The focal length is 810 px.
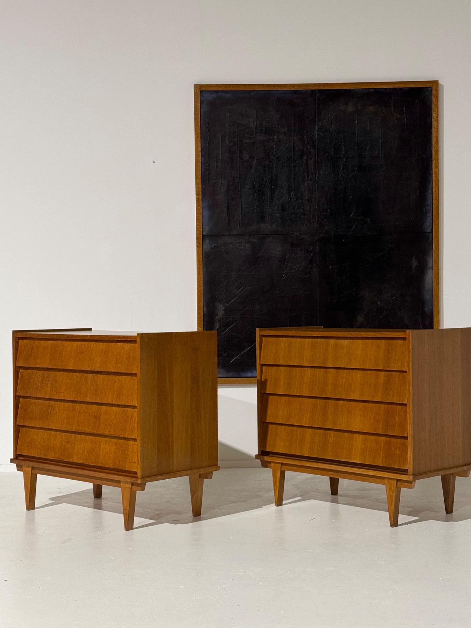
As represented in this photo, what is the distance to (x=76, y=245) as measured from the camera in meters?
5.11

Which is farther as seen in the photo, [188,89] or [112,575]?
[188,89]

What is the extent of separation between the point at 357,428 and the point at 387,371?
30cm

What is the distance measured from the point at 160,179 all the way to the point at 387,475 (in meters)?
2.50

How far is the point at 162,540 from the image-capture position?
3.35 metres

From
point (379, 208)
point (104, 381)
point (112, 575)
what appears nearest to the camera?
point (112, 575)

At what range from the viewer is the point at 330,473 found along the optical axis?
3.69 metres

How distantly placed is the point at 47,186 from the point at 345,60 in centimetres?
201

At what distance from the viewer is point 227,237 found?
5.06 m

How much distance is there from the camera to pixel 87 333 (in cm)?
401

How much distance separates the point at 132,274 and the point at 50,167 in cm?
84

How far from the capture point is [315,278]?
5.04 meters

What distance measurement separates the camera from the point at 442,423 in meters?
3.56

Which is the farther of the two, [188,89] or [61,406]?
[188,89]

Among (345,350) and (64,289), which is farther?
(64,289)

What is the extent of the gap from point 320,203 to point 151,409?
6.95 ft

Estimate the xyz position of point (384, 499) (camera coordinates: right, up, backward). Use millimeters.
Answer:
(762, -947, -4138)

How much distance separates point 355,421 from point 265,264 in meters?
1.67

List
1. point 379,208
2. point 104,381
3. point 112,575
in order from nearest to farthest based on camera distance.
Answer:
point 112,575 → point 104,381 → point 379,208

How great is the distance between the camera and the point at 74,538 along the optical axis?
3.43m

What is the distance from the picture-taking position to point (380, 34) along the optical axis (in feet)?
16.6

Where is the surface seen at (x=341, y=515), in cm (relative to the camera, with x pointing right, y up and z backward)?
(49, -94, -378)

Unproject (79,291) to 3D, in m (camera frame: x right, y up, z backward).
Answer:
(-0.97, 0.14, -5.10)
